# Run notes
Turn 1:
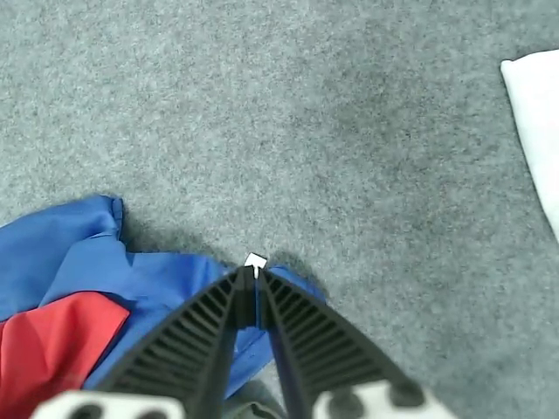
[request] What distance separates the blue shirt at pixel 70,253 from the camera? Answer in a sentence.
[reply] The camera's distance to the blue shirt at pixel 70,253 comes out to 0.277m.
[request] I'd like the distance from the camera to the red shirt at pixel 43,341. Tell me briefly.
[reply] The depth of the red shirt at pixel 43,341 is 0.262m.
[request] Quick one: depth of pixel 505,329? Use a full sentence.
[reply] From where the picture was taken, pixel 505,329 is about 0.266m away.
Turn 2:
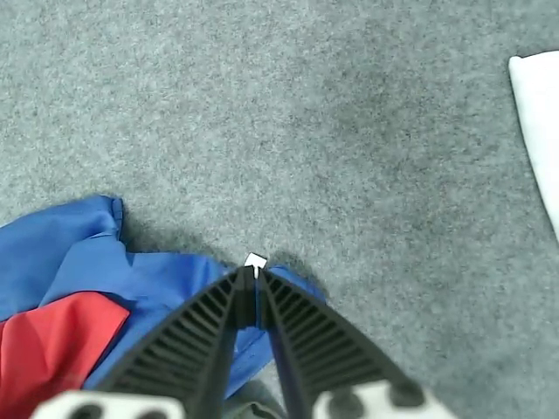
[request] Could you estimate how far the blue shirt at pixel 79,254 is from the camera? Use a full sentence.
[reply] From where the picture was taken, the blue shirt at pixel 79,254 is about 0.275m away.
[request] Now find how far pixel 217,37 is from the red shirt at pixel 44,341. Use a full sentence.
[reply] Pixel 217,37 lies at a distance from the red shirt at pixel 44,341 of about 0.252m.
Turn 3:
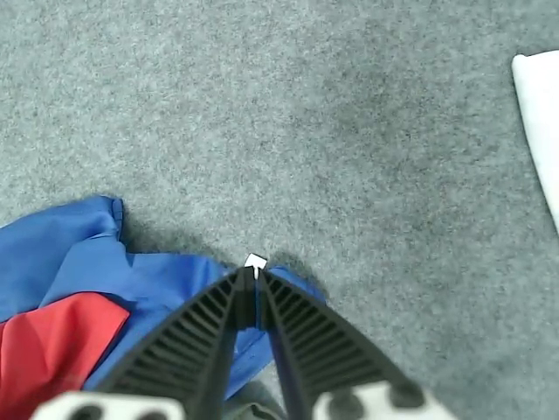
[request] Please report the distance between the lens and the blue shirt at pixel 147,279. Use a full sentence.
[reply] The distance from the camera to the blue shirt at pixel 147,279 is 0.269m.
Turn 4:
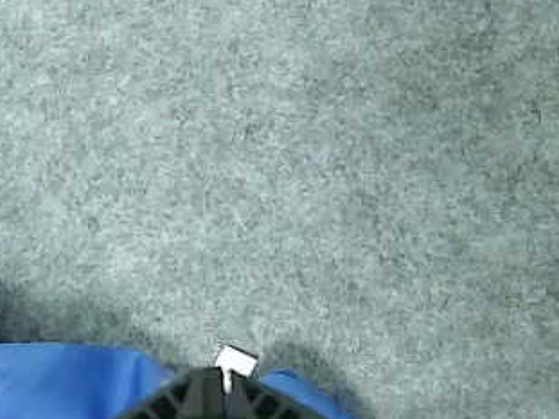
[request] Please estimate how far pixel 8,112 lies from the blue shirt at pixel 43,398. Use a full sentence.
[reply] distance from pixel 8,112 to the blue shirt at pixel 43,398 is roughly 0.112m
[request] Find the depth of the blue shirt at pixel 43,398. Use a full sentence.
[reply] The camera is separated from the blue shirt at pixel 43,398 by 0.266m.
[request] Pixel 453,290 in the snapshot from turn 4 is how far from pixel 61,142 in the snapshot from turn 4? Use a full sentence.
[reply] Going straight from pixel 61,142 in the snapshot from turn 4 to pixel 453,290 in the snapshot from turn 4 covers 0.154m.
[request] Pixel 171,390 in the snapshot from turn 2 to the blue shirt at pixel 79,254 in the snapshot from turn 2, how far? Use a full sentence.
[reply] The blue shirt at pixel 79,254 in the snapshot from turn 2 lies at a distance from pixel 171,390 in the snapshot from turn 2 of about 0.226m.
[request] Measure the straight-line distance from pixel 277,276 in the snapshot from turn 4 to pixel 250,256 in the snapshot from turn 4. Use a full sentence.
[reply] The straight-line distance between pixel 277,276 in the snapshot from turn 4 and pixel 250,256 in the snapshot from turn 4 is 0.012m.
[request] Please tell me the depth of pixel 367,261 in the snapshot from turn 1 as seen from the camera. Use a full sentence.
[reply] The distance from the camera to pixel 367,261 in the snapshot from turn 1 is 0.282m.
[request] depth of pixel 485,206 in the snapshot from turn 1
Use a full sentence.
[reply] The camera is separated from pixel 485,206 in the snapshot from turn 1 by 0.273m.
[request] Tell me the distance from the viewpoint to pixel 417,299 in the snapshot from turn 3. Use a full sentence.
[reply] The depth of pixel 417,299 in the snapshot from turn 3 is 0.276m.
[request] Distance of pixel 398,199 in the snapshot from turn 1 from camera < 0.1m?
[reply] No.
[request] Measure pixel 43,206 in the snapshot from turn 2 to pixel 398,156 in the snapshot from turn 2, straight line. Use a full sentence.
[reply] The actual distance between pixel 43,206 in the snapshot from turn 2 and pixel 398,156 in the snapshot from turn 2 is close to 0.283m.
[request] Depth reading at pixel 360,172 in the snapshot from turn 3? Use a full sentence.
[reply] Looking through the camera, pixel 360,172 in the snapshot from turn 3 is about 0.287m away.
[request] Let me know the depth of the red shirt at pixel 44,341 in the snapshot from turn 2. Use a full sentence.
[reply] The image puts the red shirt at pixel 44,341 in the snapshot from turn 2 at a depth of 0.262m.
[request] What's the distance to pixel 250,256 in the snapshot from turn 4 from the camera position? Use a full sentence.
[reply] Measured from the camera, pixel 250,256 in the snapshot from turn 4 is 0.290m away.
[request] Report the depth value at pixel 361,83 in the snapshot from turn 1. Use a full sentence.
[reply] Pixel 361,83 in the snapshot from turn 1 appears at a camera distance of 0.292m.
